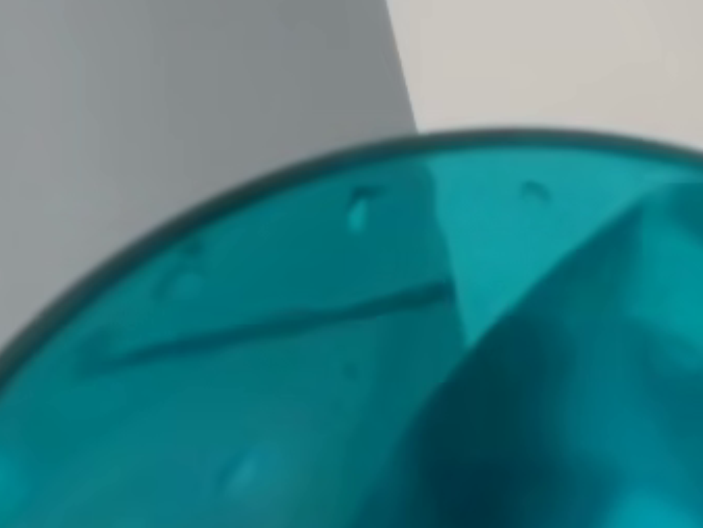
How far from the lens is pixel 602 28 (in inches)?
11.12

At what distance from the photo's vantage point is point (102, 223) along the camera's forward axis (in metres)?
0.435

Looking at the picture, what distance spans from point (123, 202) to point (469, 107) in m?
0.152

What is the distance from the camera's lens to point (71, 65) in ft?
1.405

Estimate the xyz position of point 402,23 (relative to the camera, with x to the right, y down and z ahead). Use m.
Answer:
(0.014, -0.067, 0.353)

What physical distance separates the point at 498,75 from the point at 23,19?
17.7cm

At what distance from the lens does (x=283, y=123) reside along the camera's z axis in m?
0.469

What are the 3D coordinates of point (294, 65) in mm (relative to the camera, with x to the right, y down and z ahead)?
(-21, -73, 471)

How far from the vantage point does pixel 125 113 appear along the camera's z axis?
1.436 feet

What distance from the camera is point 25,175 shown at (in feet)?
1.381

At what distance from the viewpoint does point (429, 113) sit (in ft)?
1.143

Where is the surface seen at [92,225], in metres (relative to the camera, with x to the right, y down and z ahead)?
(-0.086, -0.013, 0.432)

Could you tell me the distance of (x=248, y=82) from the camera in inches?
18.15

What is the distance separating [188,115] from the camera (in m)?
0.449

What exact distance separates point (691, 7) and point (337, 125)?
234 mm

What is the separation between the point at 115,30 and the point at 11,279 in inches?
3.57
